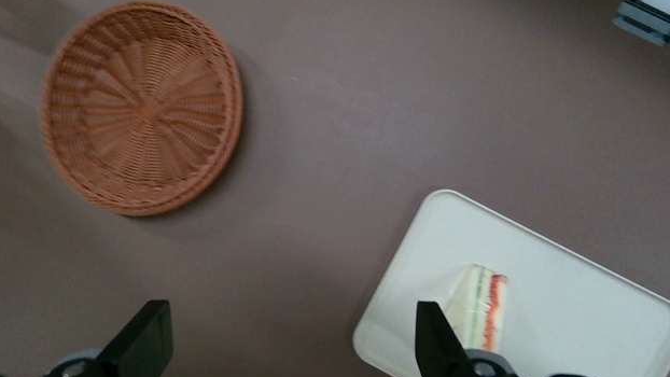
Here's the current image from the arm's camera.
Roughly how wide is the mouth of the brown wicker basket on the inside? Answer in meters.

0.274

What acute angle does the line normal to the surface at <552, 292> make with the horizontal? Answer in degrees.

90

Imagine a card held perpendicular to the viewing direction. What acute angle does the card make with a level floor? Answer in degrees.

5

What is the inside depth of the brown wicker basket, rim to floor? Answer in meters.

0.046

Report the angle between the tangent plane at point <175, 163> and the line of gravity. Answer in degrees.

87

